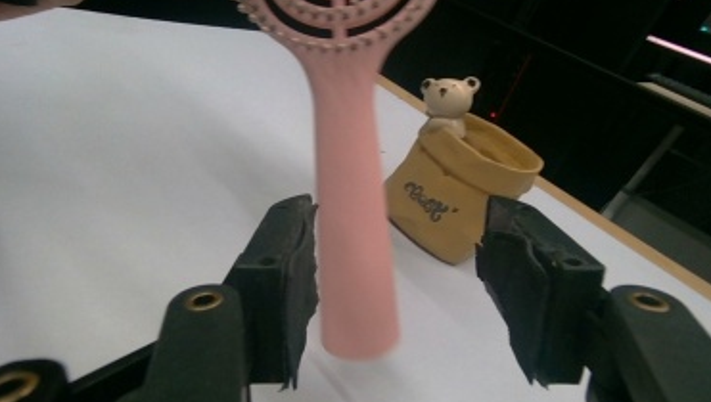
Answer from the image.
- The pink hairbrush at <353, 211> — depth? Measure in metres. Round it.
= 0.15
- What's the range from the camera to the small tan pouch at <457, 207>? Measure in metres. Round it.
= 0.25
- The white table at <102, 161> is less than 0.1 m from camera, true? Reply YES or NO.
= NO
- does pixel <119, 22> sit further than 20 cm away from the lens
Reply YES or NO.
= YES
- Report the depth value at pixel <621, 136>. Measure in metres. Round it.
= 1.48
